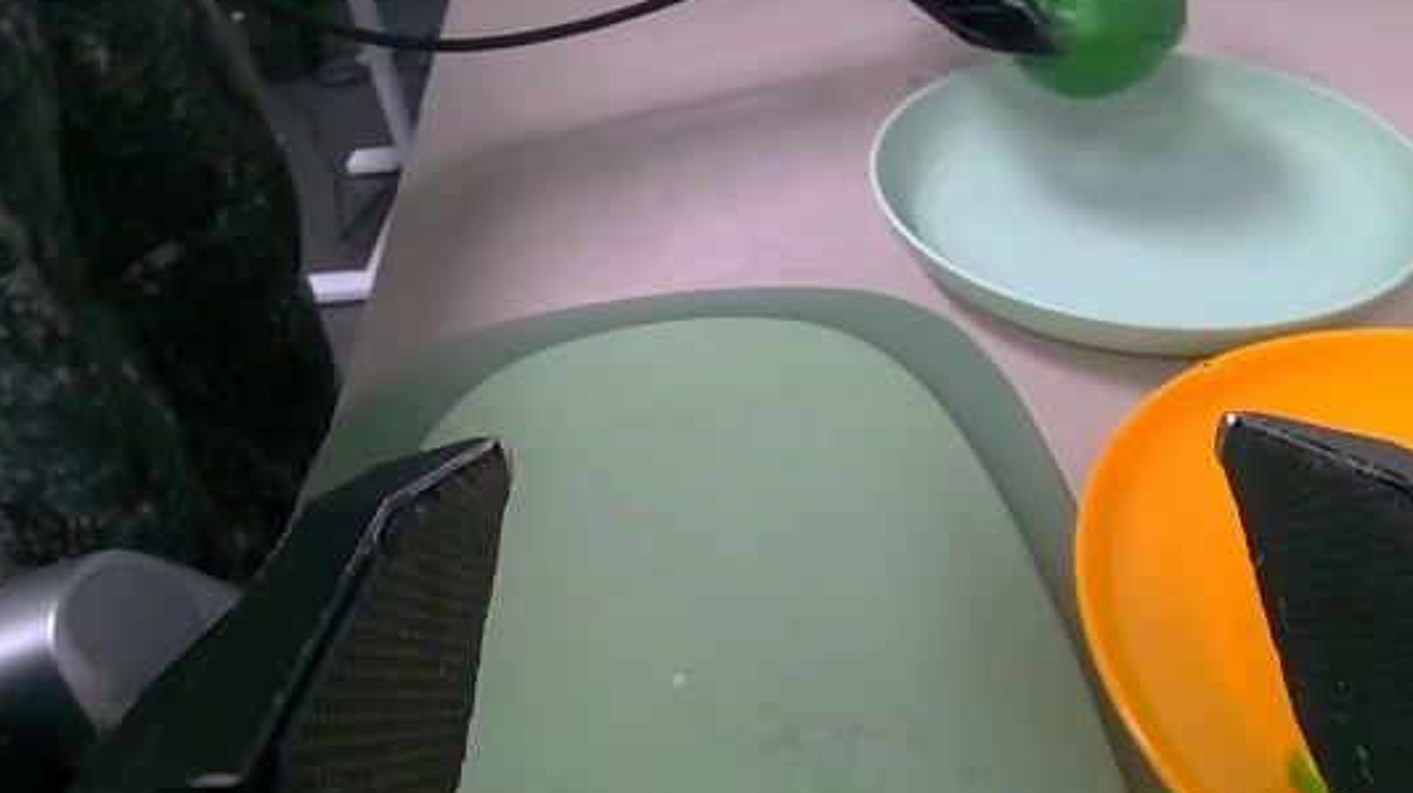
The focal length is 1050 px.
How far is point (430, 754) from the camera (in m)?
0.078
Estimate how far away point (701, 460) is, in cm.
29.6
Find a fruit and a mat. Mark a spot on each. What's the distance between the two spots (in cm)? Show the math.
Fruit: at (1104, 3), depth ≈ 33.8 cm
Mat: at (725, 698), depth ≈ 24.0 cm
Offset in the image plane ≈ 23.1 cm
Depth offset = 33.8 - 24.0 = 9.8 cm
Distance = √(offset in the image plane² + depth offset²) = √(23.1² + 9.8²) = 25.1 cm
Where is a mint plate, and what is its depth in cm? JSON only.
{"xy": [1181, 221], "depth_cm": 37.2}
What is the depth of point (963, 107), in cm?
42.0
